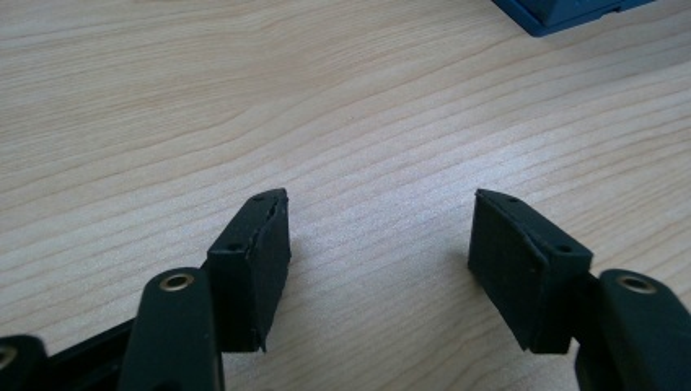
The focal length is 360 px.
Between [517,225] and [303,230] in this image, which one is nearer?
[517,225]

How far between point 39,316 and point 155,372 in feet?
0.269

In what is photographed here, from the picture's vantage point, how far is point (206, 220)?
11.6 cm

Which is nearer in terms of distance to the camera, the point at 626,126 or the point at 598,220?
the point at 598,220

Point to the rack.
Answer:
[572,12]

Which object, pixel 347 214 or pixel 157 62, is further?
pixel 157 62

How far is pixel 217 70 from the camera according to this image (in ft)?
0.497

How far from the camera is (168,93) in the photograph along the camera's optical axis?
14.5 centimetres

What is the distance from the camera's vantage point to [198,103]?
0.142 meters

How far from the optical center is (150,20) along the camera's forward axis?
16.9 centimetres

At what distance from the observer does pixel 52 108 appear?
0.141m

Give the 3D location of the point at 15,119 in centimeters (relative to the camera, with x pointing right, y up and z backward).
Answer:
(-13.0, 3.0, -13.8)

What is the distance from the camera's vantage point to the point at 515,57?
0.155 metres

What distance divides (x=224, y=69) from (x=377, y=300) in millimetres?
116

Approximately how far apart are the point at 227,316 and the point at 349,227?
0.174ft

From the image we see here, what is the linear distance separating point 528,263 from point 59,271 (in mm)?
129

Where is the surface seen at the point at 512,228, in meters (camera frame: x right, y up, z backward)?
(0.035, -0.007, -0.075)

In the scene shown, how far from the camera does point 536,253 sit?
2.64 inches
